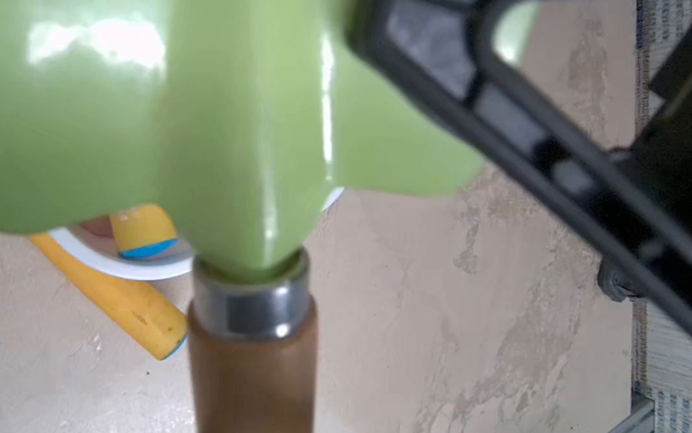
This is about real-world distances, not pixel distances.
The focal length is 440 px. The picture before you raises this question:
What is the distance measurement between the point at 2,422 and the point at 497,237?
388 mm

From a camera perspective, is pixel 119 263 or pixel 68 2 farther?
pixel 119 263

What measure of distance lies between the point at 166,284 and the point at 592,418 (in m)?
0.532

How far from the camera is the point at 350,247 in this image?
318 millimetres

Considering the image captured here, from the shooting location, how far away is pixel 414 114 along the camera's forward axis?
0.056m

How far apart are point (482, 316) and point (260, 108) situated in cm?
39.9

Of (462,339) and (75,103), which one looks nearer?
(75,103)

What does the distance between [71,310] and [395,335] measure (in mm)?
231

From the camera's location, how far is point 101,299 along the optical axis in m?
0.196

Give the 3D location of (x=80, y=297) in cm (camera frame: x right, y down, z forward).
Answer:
(-13.8, 3.9, 21.2)

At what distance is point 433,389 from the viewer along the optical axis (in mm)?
379

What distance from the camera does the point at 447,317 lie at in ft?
1.262

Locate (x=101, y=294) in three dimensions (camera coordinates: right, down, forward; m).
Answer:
(-0.117, 0.035, 0.196)

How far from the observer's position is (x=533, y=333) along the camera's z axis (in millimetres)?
464

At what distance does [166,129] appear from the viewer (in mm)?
51

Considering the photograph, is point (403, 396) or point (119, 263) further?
point (403, 396)

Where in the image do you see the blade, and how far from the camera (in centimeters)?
[97,56], 4.5 centimeters

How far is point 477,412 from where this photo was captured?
41.6cm
